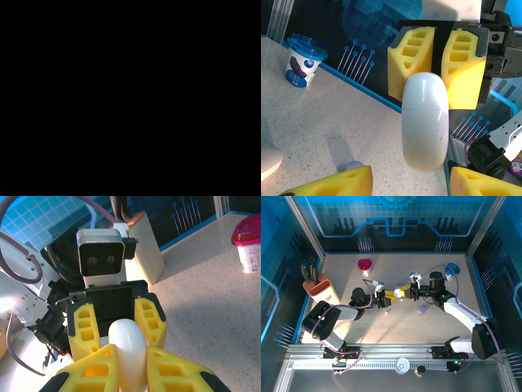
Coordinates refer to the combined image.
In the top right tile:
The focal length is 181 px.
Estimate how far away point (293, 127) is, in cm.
34.6
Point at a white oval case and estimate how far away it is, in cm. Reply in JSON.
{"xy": [425, 122], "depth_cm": 7.8}
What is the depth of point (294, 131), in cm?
33.8
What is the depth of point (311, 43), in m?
0.449
